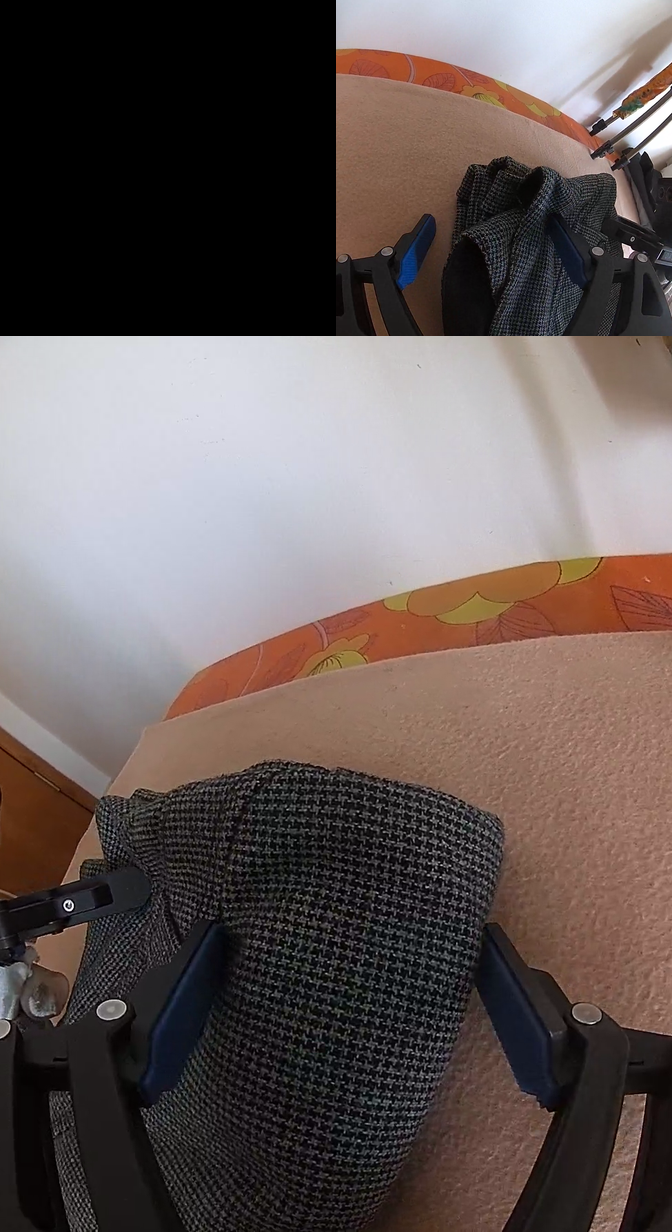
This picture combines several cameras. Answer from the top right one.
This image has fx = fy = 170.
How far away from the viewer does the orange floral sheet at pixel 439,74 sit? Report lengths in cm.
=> Roughly 21.6 centimetres.
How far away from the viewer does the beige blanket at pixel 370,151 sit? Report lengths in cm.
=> Roughly 11.5 centimetres.
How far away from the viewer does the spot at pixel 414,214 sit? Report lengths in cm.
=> Roughly 11.5 centimetres.
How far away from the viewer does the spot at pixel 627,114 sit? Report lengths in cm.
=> Roughly 27.3 centimetres.
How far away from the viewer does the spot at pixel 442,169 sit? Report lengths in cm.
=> Roughly 14.6 centimetres.
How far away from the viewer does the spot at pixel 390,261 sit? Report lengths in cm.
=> Roughly 5.9 centimetres.
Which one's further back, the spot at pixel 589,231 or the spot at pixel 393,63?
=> The spot at pixel 393,63 is further away.
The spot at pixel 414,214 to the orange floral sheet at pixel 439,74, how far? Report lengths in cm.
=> Roughly 20.4 centimetres in a straight line.
